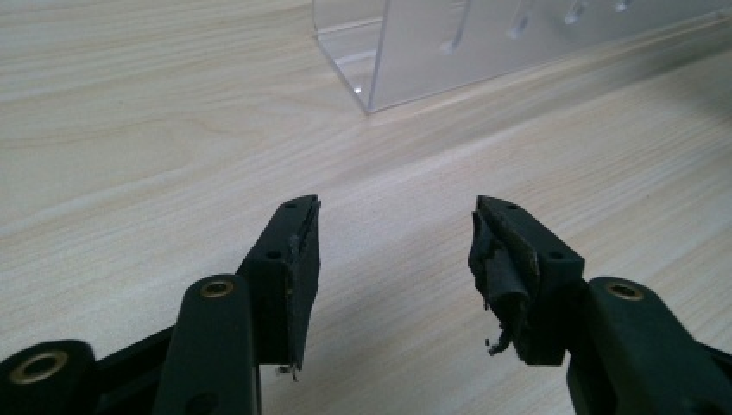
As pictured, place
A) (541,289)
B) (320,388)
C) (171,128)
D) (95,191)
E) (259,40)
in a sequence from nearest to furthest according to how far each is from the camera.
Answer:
(541,289), (320,388), (95,191), (171,128), (259,40)

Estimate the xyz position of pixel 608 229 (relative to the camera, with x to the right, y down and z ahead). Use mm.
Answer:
(104, 9, 161)

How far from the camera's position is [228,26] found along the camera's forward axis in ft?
0.66

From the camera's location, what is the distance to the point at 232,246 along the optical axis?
0.447ft

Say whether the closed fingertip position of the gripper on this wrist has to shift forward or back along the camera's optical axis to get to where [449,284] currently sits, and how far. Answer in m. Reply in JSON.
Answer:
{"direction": "forward", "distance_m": 0.025}

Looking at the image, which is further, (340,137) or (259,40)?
(259,40)

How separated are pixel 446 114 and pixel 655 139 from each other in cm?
11.3

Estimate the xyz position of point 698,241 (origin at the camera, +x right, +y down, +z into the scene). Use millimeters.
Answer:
(146, 15, 163)

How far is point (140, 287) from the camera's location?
4.93 inches

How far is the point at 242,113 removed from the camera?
0.17 metres

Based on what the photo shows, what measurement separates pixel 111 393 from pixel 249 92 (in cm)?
14.7

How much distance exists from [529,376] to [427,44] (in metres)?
0.13

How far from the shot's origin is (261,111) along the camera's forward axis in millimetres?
173

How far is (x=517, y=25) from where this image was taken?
0.17m

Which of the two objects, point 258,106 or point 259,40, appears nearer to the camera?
point 258,106

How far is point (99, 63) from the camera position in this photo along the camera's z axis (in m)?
0.18

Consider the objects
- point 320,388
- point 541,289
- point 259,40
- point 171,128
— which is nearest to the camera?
point 541,289

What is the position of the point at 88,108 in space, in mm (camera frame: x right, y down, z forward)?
(-121, -44, 162)

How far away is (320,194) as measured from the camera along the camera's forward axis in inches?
6.02

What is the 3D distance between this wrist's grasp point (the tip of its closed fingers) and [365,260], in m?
0.03

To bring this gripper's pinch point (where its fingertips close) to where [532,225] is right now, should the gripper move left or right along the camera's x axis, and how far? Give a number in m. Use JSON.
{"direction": "right", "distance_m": 0.029}

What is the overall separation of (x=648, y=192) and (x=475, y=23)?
113 mm

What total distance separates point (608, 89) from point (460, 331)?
174mm

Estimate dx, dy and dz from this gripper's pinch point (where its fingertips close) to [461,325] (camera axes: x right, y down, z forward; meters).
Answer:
(0.024, 0.034, 0.018)

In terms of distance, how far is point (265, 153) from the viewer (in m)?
0.16

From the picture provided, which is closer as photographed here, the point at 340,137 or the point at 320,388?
the point at 320,388

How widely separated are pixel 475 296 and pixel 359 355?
0.05m
